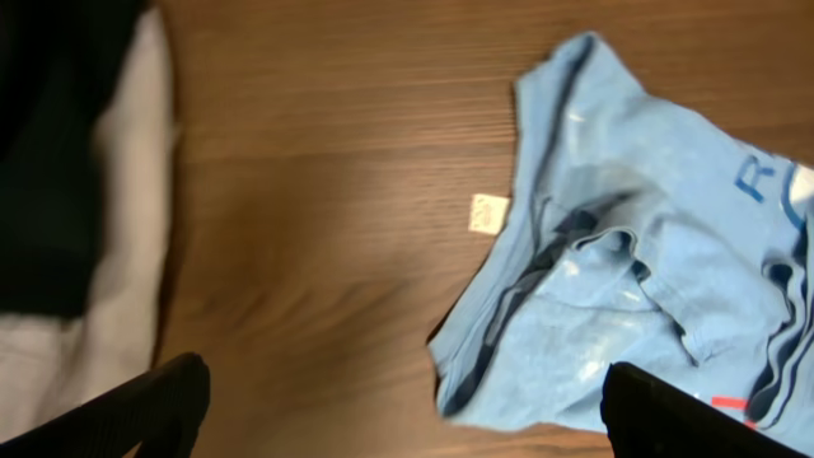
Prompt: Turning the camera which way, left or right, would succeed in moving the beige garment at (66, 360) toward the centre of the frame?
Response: left

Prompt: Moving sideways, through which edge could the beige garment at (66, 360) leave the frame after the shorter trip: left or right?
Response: left

